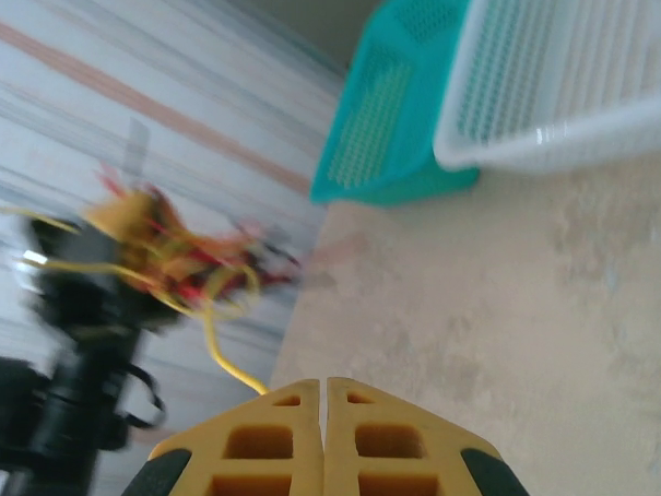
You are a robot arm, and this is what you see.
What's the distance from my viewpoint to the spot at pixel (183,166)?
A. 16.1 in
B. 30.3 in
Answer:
B.
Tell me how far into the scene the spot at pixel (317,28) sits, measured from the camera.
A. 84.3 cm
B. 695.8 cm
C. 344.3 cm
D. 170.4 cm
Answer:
A.
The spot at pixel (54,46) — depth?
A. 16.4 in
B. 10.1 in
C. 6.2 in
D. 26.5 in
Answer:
D.
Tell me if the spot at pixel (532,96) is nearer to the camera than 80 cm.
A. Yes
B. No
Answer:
A.
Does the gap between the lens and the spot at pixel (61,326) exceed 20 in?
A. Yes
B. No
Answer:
B.
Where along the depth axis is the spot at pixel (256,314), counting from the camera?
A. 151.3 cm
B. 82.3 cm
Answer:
B.
